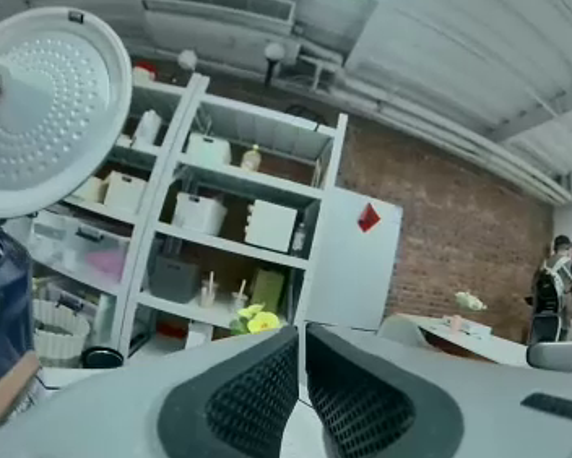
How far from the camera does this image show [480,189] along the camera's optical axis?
240.0cm

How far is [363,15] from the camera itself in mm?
1404

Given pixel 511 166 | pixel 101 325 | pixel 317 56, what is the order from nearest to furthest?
1. pixel 101 325
2. pixel 317 56
3. pixel 511 166

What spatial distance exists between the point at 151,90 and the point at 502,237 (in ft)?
12.592

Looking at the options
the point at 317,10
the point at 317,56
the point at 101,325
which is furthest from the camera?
the point at 317,56

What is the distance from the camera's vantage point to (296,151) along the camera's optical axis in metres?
1.932

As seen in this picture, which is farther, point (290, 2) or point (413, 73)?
point (413, 73)

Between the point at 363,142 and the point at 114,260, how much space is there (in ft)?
7.245

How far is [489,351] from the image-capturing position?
1.057 metres

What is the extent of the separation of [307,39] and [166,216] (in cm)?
189.4

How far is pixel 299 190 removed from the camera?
1412 millimetres

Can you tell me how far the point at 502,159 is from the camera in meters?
2.126

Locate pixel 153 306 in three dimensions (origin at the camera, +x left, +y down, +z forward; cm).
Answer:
(74.3, 44.5, 128.4)

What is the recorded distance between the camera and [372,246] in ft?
4.948

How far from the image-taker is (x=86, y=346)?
114.4 centimetres

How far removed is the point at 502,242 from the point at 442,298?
3.916 feet

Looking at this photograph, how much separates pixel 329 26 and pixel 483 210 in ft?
8.438

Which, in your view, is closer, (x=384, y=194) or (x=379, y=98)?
(x=379, y=98)

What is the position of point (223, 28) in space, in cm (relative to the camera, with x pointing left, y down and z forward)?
(50.0, -153.0, 150.6)

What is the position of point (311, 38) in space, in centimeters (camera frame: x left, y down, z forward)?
(-21.0, -166.2, 176.7)

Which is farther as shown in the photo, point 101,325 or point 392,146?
point 392,146

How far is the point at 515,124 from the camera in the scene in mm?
1829

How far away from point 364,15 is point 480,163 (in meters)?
2.123
